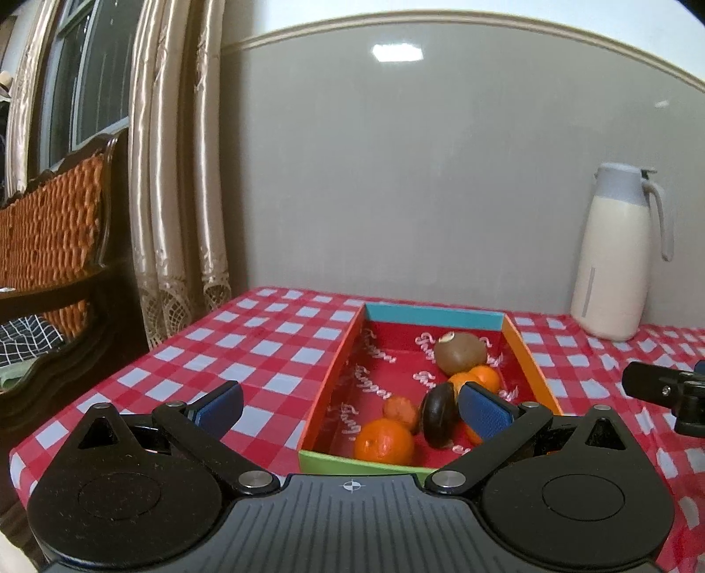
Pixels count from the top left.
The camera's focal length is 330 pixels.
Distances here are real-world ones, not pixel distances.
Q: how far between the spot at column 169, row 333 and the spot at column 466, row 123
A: ~25.7 in
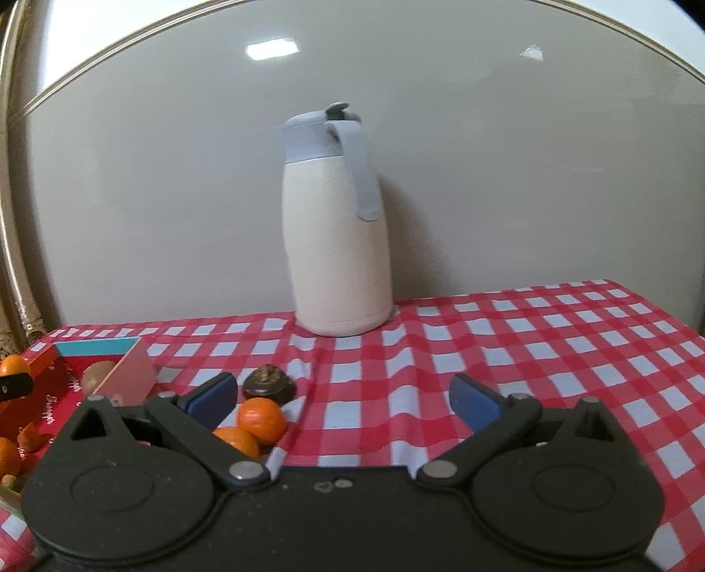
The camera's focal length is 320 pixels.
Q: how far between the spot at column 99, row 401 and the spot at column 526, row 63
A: ~24.0 in
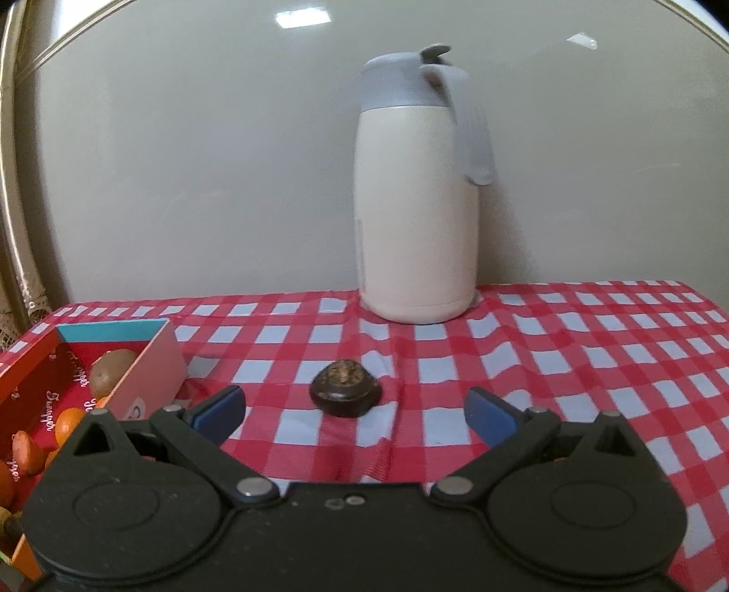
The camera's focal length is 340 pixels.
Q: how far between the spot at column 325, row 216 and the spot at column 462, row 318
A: ~8.3 in
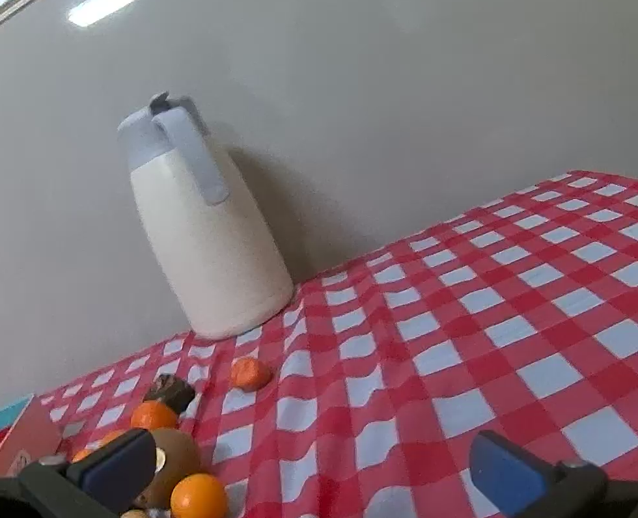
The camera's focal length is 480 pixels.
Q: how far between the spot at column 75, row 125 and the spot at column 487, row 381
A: ~22.1 in
